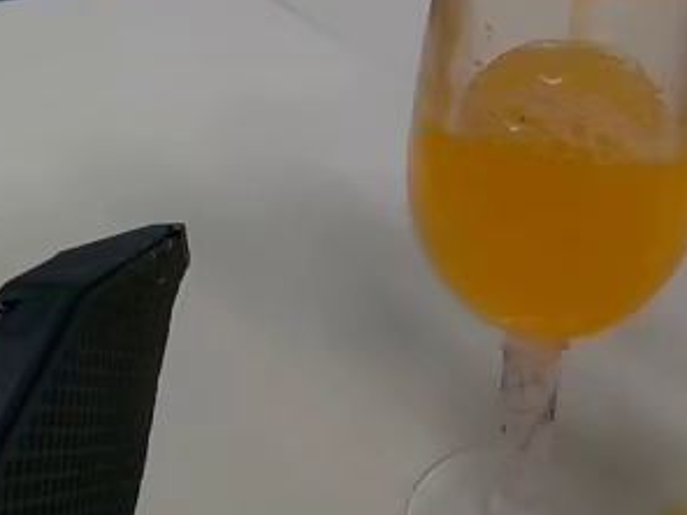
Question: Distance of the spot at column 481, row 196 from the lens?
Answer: 0.188 metres.

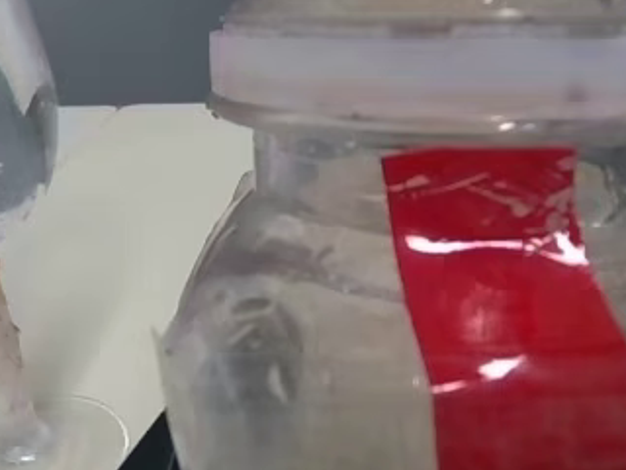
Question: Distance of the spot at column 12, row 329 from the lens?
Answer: 0.239 metres.

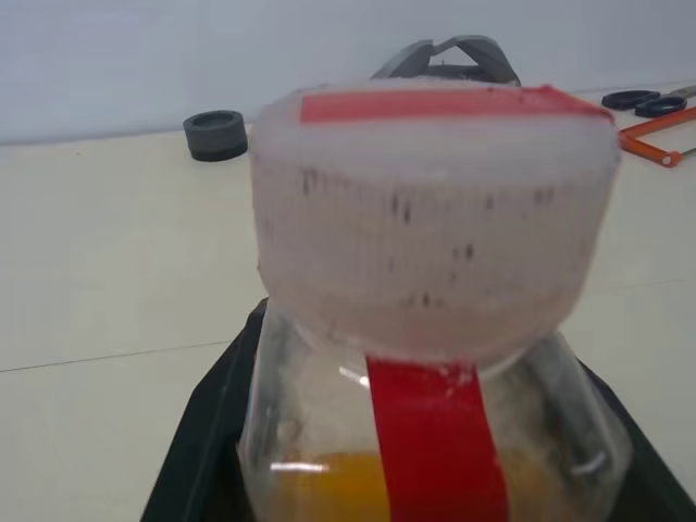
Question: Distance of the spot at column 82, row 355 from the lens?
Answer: 0.230 metres.

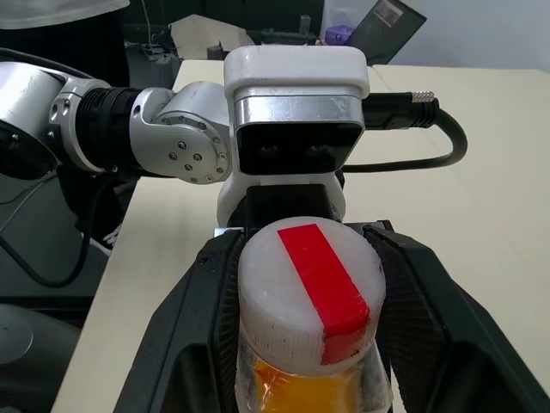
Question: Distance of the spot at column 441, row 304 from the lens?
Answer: 0.064 metres.

